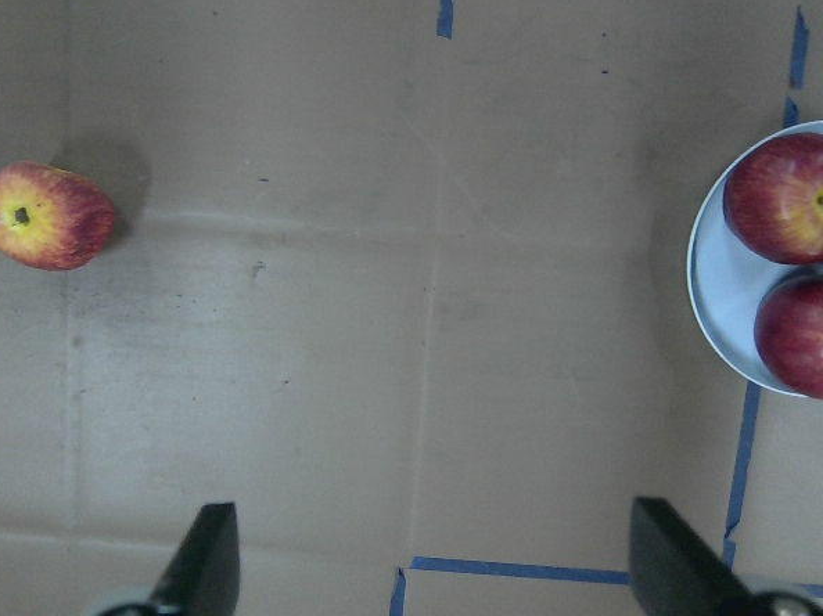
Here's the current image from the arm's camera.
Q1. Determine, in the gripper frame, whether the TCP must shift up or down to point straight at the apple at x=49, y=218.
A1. Up

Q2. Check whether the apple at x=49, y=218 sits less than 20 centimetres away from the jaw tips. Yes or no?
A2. No

